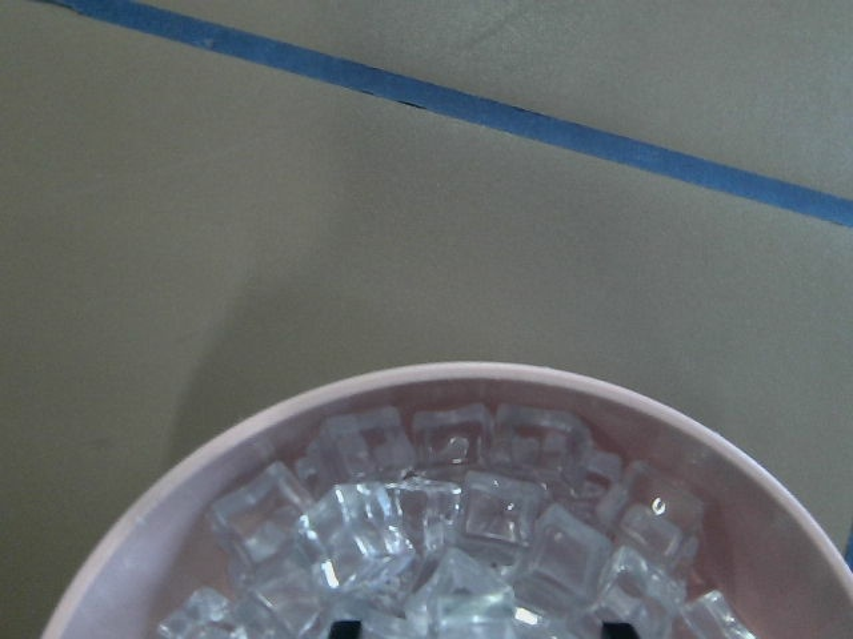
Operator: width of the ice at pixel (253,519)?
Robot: The true width of the ice at pixel (253,519) is 29 mm.
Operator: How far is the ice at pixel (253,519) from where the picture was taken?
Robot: The distance between the camera and the ice at pixel (253,519) comes out to 179 mm.
